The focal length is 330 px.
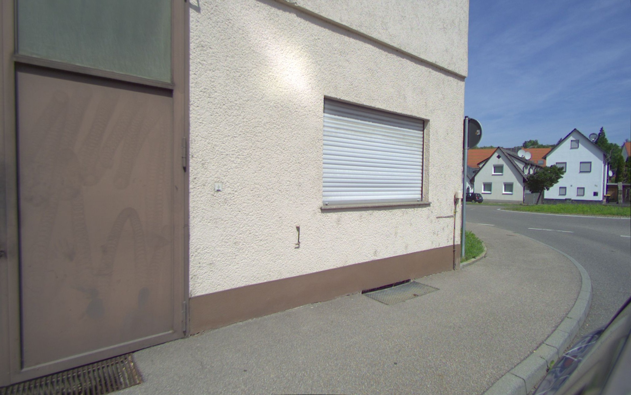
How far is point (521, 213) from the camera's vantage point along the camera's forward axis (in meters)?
21.0

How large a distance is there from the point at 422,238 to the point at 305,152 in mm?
2512

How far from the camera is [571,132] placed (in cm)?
3990

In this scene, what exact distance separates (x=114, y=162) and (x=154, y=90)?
2.13 feet

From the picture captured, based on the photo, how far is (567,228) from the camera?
543 inches

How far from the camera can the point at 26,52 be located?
218 cm

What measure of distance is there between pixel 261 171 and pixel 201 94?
2.96ft

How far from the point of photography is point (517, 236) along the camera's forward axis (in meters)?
10.7

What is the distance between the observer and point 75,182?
7.81 ft

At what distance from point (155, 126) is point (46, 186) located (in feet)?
2.80

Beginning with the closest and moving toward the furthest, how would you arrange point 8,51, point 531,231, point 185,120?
point 8,51
point 185,120
point 531,231

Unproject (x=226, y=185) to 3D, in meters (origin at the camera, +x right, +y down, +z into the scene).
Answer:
(-0.82, -0.07, 3.14)

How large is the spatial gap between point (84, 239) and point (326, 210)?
239 centimetres

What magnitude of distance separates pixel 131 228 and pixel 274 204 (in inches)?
53.5

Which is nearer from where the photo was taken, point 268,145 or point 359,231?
point 268,145

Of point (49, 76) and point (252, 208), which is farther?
point (252, 208)

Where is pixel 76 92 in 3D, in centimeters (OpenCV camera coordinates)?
(-171, -71, 238)

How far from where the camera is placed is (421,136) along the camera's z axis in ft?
17.0

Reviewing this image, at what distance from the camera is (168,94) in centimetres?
276

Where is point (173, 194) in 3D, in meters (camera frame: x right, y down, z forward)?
(-1.19, 0.00, 2.81)

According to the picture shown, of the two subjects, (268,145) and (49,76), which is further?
(268,145)

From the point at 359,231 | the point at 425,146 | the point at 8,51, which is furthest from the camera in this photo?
the point at 425,146

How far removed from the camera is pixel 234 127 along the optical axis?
10.4 feet
